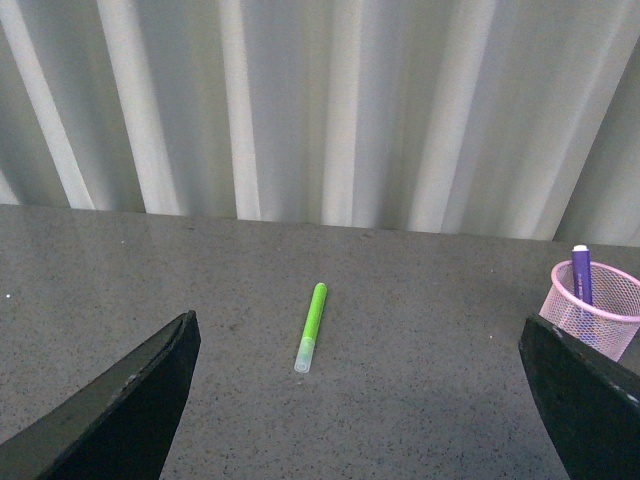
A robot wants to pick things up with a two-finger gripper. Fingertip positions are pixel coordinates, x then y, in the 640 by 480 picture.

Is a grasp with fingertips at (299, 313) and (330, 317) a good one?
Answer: Yes

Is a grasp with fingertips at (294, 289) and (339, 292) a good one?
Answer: No

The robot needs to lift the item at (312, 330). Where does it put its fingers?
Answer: [[297, 323], [328, 327]]

